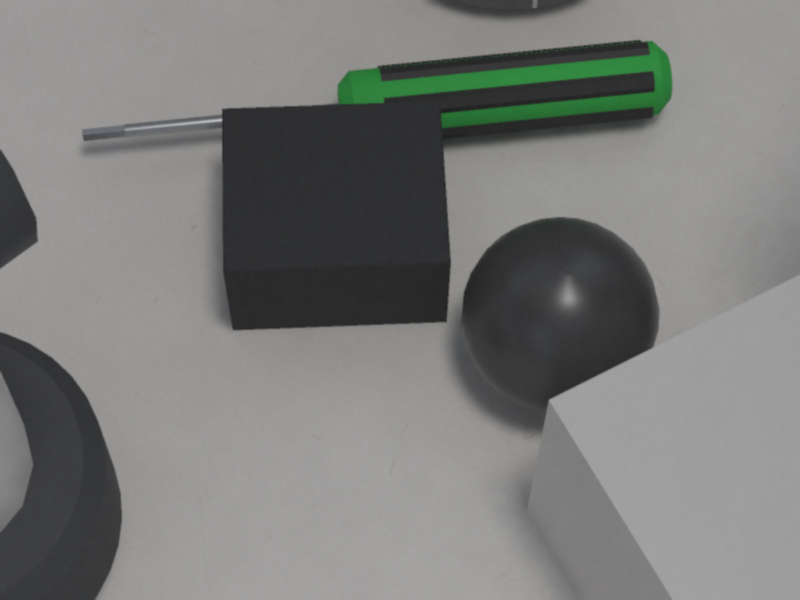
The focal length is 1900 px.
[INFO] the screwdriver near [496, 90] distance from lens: 0.442 meters
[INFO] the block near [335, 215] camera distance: 0.412 meters
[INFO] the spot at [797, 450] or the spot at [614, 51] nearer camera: The spot at [797, 450]
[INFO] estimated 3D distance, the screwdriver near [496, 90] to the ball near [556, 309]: 0.072 meters
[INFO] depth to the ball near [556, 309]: 0.391 meters
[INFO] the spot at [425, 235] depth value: 0.410 meters
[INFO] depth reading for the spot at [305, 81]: 0.463 meters
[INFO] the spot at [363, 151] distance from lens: 0.420 meters
